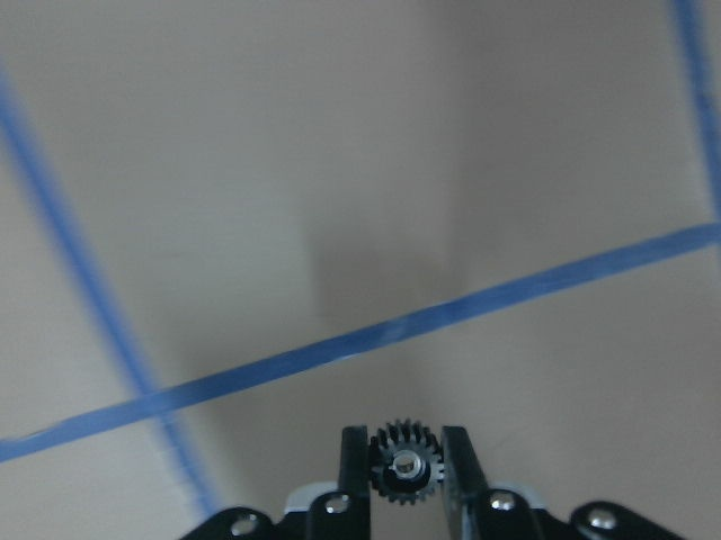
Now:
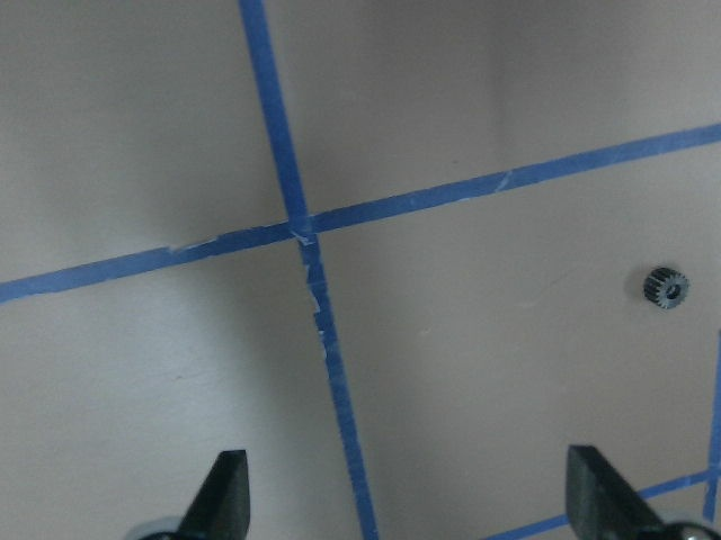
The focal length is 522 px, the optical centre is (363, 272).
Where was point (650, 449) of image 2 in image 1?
out of view
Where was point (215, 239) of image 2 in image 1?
[57, 425]
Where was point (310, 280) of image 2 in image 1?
[175, 464]
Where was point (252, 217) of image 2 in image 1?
[95, 398]
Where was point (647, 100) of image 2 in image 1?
[572, 212]
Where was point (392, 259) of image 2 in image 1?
[271, 432]
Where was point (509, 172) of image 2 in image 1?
[403, 319]
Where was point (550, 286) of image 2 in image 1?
[487, 450]
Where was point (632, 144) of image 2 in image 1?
[564, 267]
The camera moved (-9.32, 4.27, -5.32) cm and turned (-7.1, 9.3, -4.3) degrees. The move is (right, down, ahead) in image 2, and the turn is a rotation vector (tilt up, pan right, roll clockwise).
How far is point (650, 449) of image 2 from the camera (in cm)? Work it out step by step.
Match in image 1: out of view, so can't triangulate
Depth by eye ≈ 34.7 cm
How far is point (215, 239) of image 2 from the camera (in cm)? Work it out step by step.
Match in image 1: (57, 425)
Lens distortion: small
With the camera's turn undone = (57, 425) rotated by (7.1, -9.3, 4.3) degrees = (-69, 342)
Disparity in x = -69 − 215 = -284 px
Pixels from centre = -69 − 363 = -432 px
Depth = (focal length × move right − pixels from centre × move ahead) / disparity = (522 × (-9.32) − (-432) × (-5.32)) / (-284) = (-4865.04 − 2298.24) / (-284) = -7163.28 / (-284) = 25.2 cm
